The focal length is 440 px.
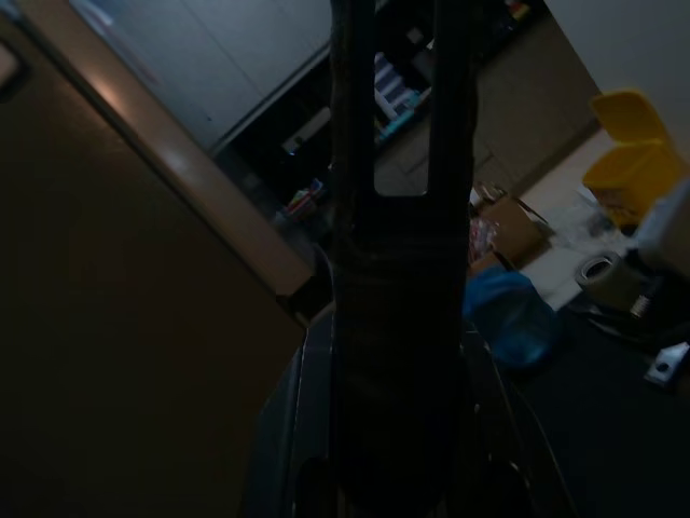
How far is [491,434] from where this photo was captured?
2.52 inches

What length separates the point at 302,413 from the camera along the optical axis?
2.57 inches

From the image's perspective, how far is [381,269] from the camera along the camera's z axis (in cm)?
6.5

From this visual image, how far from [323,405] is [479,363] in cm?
2.7

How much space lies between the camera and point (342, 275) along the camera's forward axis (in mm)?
67

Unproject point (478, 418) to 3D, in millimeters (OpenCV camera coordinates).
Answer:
(20, 24, 66)

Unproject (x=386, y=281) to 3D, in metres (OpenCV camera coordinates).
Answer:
(0.006, 0.004, 0.065)

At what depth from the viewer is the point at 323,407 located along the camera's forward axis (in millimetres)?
66

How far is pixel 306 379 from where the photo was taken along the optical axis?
7.0 cm

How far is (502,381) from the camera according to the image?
7.2 cm

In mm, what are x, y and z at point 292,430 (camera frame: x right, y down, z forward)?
(-8, 25, 63)

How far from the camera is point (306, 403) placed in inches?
2.63

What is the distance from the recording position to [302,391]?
0.226ft

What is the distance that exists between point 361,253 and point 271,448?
0.101ft
